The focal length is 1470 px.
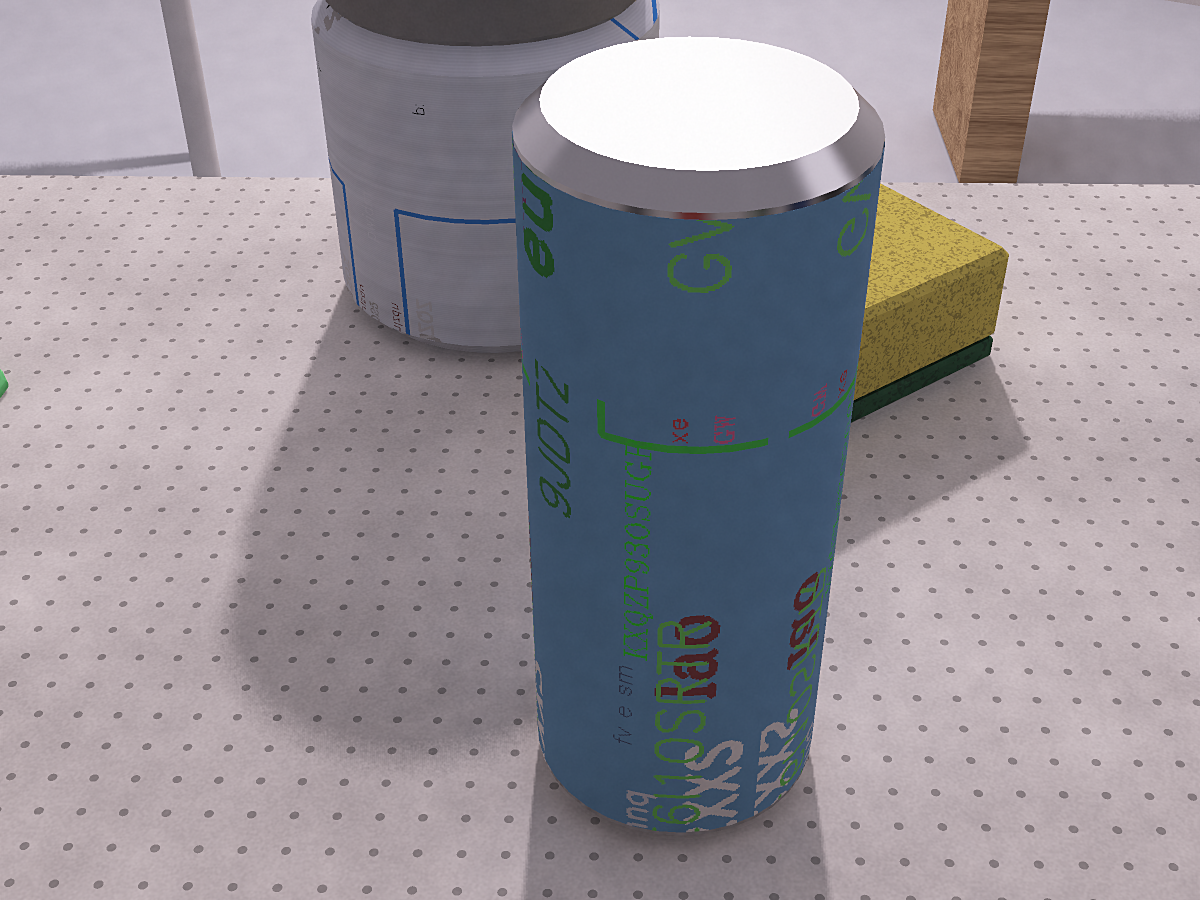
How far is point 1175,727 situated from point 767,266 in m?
0.15

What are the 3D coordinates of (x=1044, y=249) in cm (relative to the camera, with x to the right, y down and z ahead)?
(13.3, -6.0, 44.2)

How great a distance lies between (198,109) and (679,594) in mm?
1364

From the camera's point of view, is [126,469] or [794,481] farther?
[126,469]

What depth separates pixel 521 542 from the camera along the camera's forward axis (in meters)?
0.34

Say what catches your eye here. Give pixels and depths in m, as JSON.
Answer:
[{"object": "can", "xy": [687, 412], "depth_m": 0.209}]

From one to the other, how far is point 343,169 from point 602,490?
0.19 meters

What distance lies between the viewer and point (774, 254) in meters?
0.20

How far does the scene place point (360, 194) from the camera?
37.8cm

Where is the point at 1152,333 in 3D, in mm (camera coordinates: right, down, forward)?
(152, -32, 405)

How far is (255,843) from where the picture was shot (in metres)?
0.27

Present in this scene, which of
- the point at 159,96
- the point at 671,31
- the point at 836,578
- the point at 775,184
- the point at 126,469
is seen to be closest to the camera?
the point at 775,184

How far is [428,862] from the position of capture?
26.7 cm

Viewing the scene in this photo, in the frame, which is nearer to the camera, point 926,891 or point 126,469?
point 926,891

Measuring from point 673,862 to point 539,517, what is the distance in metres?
0.07

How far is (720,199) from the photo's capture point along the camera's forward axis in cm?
19.0

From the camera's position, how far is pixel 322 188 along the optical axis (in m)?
0.47

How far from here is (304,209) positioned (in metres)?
0.46
